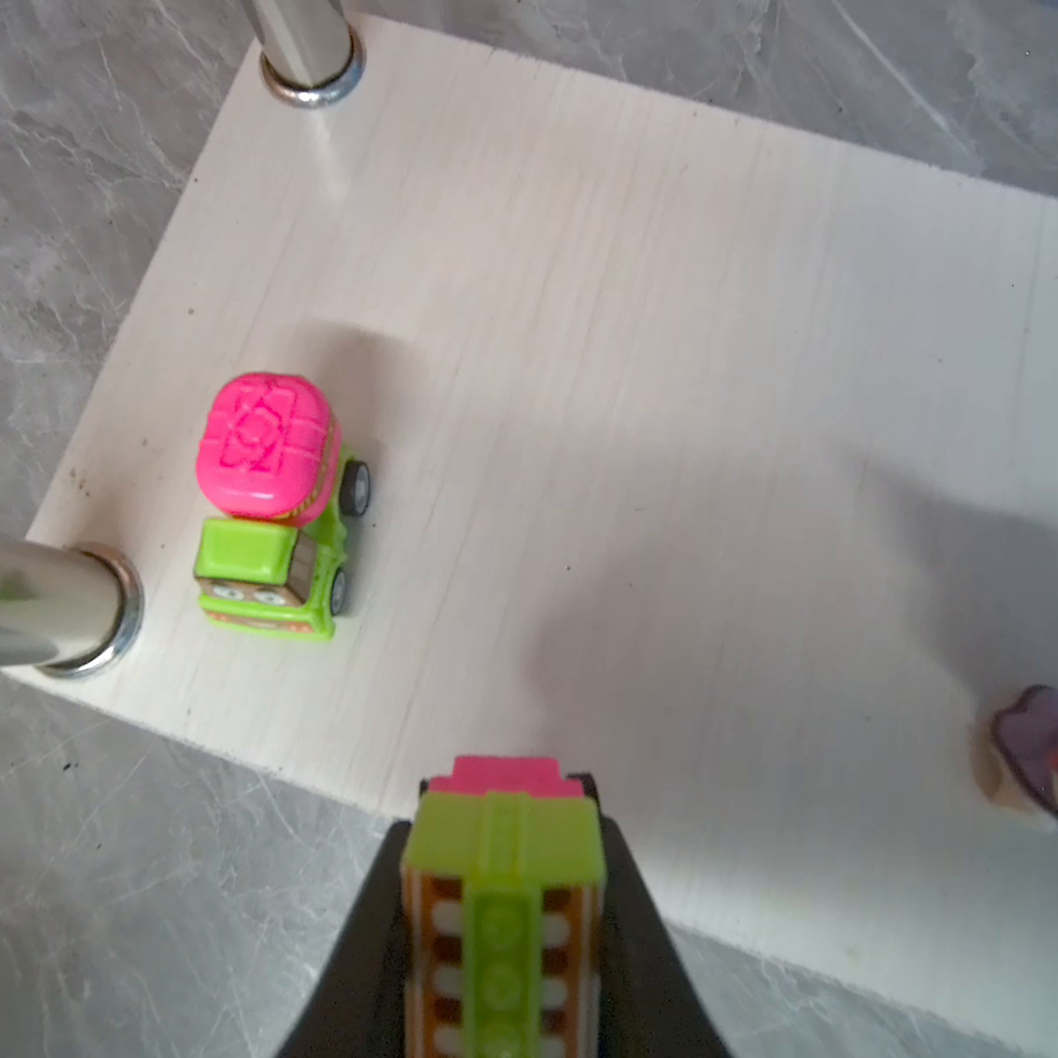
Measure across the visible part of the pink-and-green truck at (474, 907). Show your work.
Physical span: about 2.4 cm
Opposite edges: (404, 907), (599, 907)
Span in the image = 599 - 404 = 195 px
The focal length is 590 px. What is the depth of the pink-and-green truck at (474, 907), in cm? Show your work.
Distance from the camera = focal length * physical span / span in the image = 590 * 2.4 / 195 = 7.3 cm
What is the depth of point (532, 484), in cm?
15.1
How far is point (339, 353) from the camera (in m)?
0.159
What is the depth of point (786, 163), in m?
0.168
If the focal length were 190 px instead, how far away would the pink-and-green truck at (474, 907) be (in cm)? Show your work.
Distance from the camera = focal length * physical span / span in the image = 190 * 2.4 / 195 = 2.3 cm
